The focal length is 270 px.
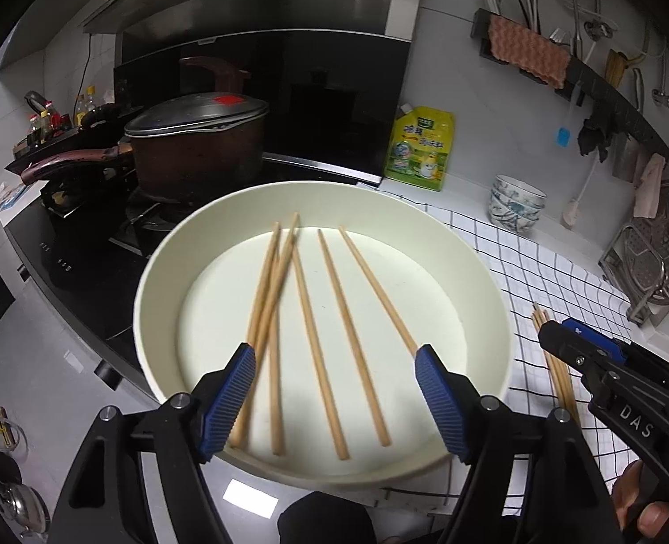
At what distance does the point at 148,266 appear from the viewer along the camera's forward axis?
0.548 ft

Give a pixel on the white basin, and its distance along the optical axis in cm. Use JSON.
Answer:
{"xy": [159, 264], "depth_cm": 18.0}

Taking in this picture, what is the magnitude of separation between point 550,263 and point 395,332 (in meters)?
0.40

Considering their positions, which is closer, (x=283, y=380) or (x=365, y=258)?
(x=283, y=380)

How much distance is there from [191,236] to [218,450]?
0.20 meters

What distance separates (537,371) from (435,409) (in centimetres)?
25.4

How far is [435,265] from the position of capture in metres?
0.28

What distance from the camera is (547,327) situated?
127 mm

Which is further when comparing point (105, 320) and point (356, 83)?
point (356, 83)

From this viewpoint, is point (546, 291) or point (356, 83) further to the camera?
point (356, 83)

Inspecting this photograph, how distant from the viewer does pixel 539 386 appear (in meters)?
0.22

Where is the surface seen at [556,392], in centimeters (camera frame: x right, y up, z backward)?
(25.9, -13.8, -21.3)

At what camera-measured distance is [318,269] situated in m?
0.27

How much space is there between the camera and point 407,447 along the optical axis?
0.511ft

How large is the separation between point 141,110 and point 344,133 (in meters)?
0.45

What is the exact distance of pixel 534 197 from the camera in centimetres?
37.8

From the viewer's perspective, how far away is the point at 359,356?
0.20m

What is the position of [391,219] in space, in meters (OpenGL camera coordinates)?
(0.065, 0.060, -0.302)
